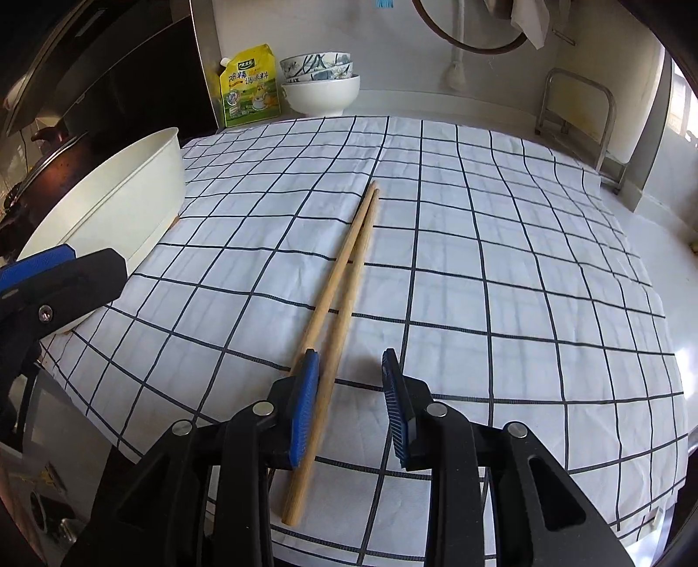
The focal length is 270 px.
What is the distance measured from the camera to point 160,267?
0.183 meters

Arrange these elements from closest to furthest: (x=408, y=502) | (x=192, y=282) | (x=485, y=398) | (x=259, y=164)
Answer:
(x=408, y=502)
(x=485, y=398)
(x=192, y=282)
(x=259, y=164)

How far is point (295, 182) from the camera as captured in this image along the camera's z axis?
241 mm

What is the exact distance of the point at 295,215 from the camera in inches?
7.98

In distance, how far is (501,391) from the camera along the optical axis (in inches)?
4.40

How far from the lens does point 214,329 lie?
143mm

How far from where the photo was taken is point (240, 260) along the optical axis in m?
0.178

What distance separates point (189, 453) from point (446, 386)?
109mm

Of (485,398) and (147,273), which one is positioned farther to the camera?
(147,273)

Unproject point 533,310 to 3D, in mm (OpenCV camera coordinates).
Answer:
(113, 8, 138)

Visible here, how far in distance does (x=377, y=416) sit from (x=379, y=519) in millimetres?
48

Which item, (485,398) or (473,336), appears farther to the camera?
(473,336)

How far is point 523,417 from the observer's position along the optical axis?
10.1 cm

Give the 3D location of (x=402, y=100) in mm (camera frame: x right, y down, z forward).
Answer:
(100, -384, 410)

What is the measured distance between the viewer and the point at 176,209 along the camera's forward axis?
0.694 ft

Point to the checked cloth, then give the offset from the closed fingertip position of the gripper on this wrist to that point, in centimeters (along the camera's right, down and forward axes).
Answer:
(501,271), offset (10.0, -5.4, 2.9)

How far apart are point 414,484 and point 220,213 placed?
25.3 centimetres

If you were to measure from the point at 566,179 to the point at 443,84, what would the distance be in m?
0.305
